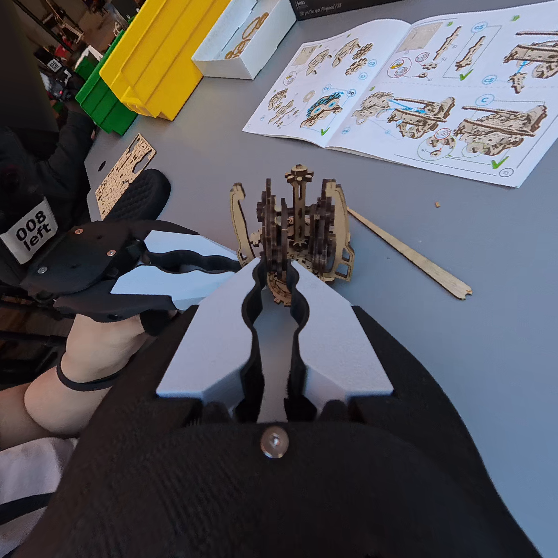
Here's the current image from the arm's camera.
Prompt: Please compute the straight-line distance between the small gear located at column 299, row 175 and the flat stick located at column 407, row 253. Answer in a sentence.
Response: In the real scene, the small gear located at column 299, row 175 and the flat stick located at column 407, row 253 are separated by 88 mm, point to point.

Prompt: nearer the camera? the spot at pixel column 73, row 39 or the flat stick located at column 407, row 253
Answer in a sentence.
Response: Checking the spot at pixel column 73, row 39 against the flat stick located at column 407, row 253, the one with less depth is the flat stick located at column 407, row 253.

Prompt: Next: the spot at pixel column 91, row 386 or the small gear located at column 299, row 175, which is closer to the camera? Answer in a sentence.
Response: Weighing the spot at pixel column 91, row 386 against the small gear located at column 299, row 175 for camera distance, the nearer is the small gear located at column 299, row 175.

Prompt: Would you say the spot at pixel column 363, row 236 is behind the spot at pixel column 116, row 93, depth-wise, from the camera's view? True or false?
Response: False

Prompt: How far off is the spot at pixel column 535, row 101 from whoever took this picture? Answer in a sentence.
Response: The range from the camera to the spot at pixel column 535, row 101 is 149 mm.

